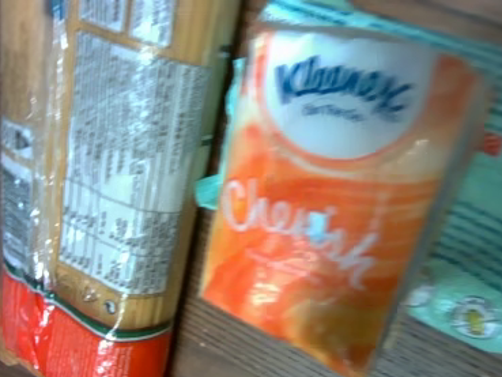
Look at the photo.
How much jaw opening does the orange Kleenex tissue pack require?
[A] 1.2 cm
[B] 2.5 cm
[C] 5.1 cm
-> [C] 5.1 cm
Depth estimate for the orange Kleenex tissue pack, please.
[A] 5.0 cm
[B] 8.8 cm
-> [B] 8.8 cm
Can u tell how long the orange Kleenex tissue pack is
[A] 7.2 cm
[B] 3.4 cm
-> [A] 7.2 cm
